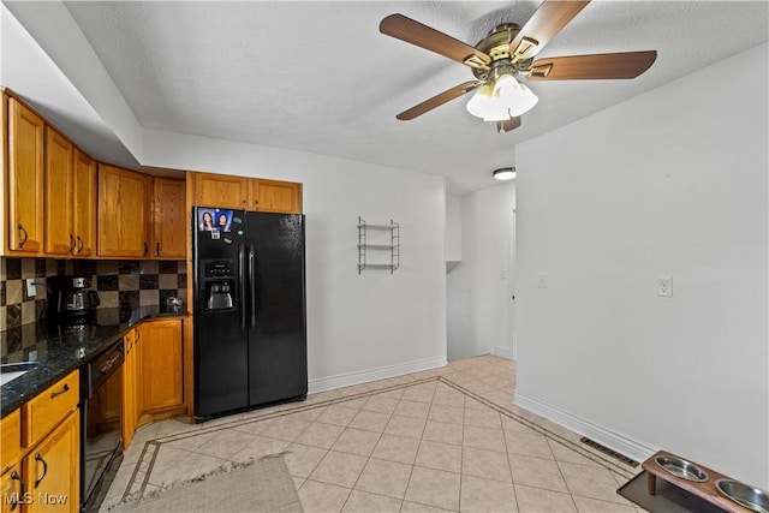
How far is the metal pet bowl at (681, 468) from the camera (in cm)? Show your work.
Endpoints: (655, 457), (708, 479)
Real span ≈ 30.4 cm
Span in the image = sqrt((708 - 655)^2 + (479 - 457)^2) = 57 px
Focal length ≈ 350 px
Depth = focal length * real span / span in the image = 350 * 30.4 / 57 = 186.7 cm
